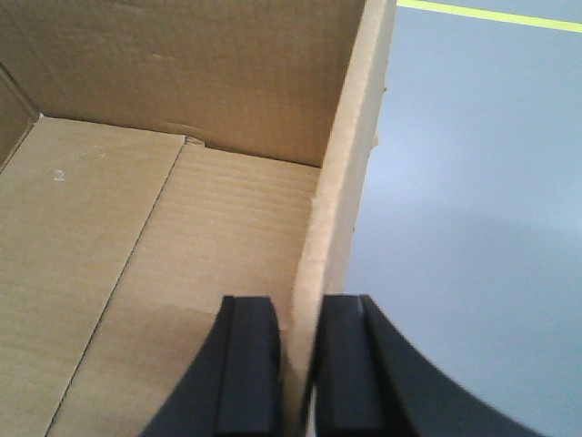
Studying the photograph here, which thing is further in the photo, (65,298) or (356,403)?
(65,298)

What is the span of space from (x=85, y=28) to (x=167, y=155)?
10.6cm

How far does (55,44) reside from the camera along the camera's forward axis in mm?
309

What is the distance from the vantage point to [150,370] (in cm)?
27.9

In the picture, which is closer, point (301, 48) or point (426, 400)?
point (426, 400)

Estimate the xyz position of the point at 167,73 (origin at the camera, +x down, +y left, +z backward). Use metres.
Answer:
(-0.088, 0.082, -0.303)

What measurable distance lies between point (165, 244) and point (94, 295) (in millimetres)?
56

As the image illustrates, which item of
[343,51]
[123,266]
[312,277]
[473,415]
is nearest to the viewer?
[473,415]

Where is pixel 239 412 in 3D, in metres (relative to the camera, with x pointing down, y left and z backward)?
(0.033, 0.008, -0.071)

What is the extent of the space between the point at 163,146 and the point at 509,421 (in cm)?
33.4

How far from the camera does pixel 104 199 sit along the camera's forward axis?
1.129 feet

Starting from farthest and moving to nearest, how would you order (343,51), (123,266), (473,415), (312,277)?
(123,266) > (343,51) > (312,277) > (473,415)

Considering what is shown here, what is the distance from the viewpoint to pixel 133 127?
37.2cm

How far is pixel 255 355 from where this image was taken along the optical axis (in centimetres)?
8.2

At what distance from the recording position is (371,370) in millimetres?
81

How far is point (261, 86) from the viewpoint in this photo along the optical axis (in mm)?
287

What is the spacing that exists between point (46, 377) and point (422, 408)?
0.936 ft

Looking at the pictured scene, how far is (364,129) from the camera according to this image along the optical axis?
0.14 meters

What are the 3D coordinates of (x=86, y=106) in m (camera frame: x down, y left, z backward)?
(-0.078, 0.163, -0.365)

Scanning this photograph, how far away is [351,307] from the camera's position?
0.10 metres

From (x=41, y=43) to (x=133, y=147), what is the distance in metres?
0.09

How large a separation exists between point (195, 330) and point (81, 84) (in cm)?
20.4

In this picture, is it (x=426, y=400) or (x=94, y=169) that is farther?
(x=94, y=169)
